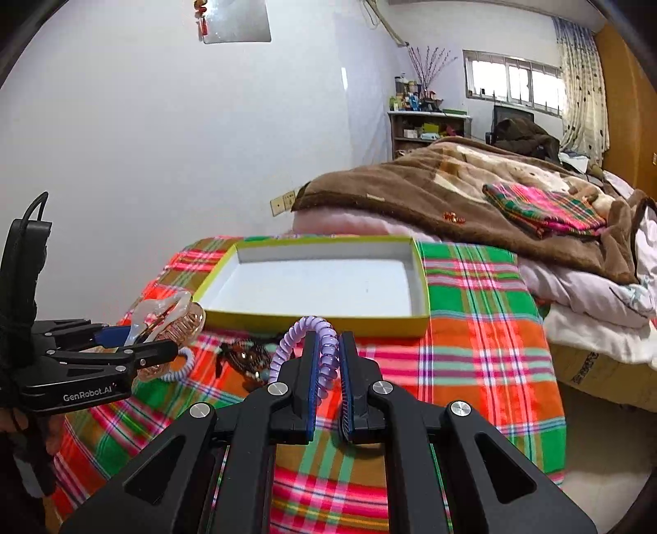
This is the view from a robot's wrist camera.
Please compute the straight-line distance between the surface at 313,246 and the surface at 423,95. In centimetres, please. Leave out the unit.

245.1

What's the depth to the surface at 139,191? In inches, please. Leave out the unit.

27.7

